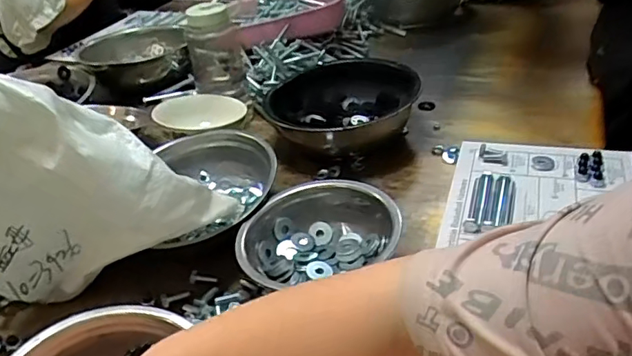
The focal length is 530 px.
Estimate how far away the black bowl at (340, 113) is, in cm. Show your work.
Edges: (260, 112), (421, 80)
Actual size ≈ 25.7 cm
Size in pixels = √((421 − 260)² + (112 − 80)²) = 164 px
Depth = focal length × actual size / size in pixels = 530 × 25.7 / 164 = 83.1 cm
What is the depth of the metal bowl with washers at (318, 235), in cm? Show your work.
Edges: (235, 256), (400, 209)
Actual size ≈ 19.0 cm
Size in pixels = √((400 − 235)² + (256 − 209)²) = 172 px
Depth = focal length × actual size / size in pixels = 530 × 19.0 / 172 = 58.5 cm
